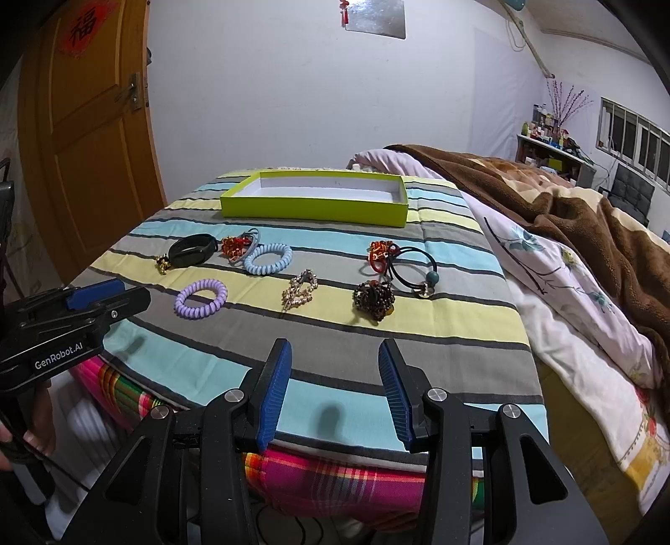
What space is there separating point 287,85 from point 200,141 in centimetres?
55.8

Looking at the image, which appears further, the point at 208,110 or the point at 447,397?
the point at 208,110

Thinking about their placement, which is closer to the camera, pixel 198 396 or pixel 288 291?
pixel 198 396

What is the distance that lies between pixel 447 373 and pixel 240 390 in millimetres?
144

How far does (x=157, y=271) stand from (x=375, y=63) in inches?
62.49

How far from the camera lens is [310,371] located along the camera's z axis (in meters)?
0.168

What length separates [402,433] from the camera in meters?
0.071

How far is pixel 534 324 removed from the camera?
0.348m

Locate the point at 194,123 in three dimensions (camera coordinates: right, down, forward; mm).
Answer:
(-752, -850, 1050)

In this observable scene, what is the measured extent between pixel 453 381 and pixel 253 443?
0.475 feet

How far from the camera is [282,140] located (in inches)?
50.07

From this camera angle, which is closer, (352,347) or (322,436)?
(322,436)

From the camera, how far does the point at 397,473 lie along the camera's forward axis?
109mm

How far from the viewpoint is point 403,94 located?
1.258 meters

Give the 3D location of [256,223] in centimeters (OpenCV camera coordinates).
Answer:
(-11.1, -8.3, 35.1)

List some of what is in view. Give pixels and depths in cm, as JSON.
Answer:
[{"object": "brown blanket", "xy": [544, 201], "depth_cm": 51.0}, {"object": "pale beaded clip", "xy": [299, 289], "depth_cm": 23.7}, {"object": "teal bead", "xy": [433, 278], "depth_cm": 23.3}]

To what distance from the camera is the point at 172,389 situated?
14.6cm

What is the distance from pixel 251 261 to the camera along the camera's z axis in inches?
10.76
